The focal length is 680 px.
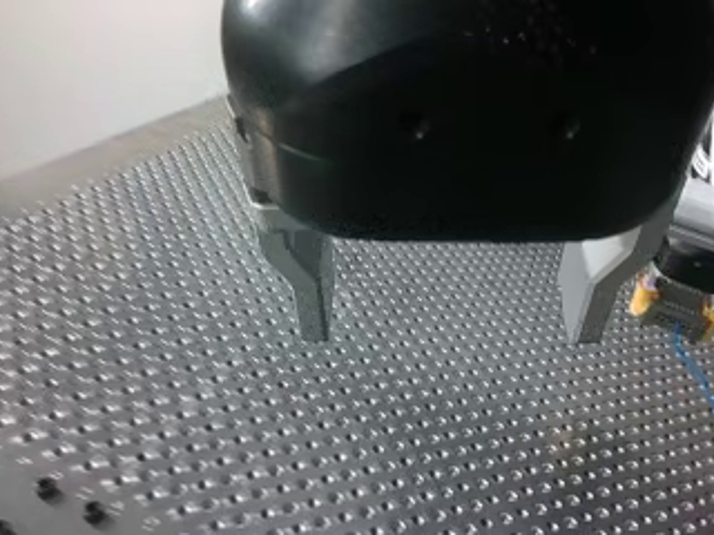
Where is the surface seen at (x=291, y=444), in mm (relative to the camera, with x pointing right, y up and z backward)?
(-42, -113, -432)

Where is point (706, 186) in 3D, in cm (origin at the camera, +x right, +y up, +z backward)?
(20.9, 4.9, -39.7)

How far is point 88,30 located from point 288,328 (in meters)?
1.300

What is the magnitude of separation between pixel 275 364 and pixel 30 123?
1535mm

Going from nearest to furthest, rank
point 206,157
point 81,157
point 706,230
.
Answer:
point 706,230
point 81,157
point 206,157

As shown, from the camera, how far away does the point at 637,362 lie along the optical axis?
0.599 meters

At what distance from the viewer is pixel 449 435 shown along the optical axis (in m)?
0.471

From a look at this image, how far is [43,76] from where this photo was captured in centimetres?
167.5

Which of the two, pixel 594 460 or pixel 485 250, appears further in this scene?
pixel 485 250

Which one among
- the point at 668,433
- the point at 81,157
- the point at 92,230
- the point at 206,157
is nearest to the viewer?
the point at 668,433

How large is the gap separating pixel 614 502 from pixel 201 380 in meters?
0.292

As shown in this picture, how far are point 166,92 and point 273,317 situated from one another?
1.173 metres

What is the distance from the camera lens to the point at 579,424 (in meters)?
0.511

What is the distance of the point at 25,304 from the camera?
49.0 cm

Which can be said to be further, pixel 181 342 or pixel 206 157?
pixel 206 157

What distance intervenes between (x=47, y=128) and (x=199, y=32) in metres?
0.544

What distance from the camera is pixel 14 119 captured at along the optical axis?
177.3 centimetres

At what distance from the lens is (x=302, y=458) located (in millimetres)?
423

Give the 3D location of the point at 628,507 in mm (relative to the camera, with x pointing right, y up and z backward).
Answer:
(183, -162, -445)

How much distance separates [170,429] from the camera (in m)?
0.422

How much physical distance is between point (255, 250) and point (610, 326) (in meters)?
0.345

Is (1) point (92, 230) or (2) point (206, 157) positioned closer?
(1) point (92, 230)

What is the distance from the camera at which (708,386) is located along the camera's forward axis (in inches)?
23.27
